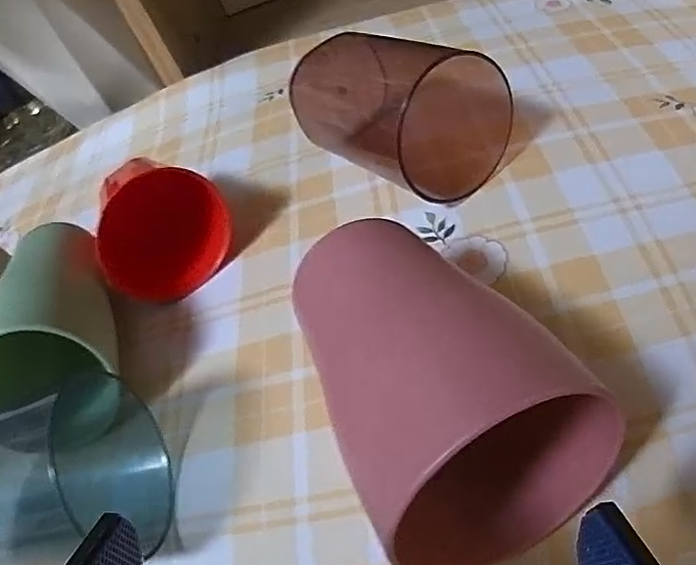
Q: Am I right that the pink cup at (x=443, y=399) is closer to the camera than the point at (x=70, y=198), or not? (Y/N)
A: Y
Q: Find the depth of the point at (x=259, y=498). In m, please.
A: approx. 0.207 m
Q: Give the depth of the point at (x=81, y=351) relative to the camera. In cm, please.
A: approx. 23.5 cm
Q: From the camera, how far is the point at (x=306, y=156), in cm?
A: approx. 33.9 cm
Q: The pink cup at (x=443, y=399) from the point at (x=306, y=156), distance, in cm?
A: approx. 23.4 cm
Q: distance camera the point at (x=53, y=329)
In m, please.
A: approx. 0.212 m
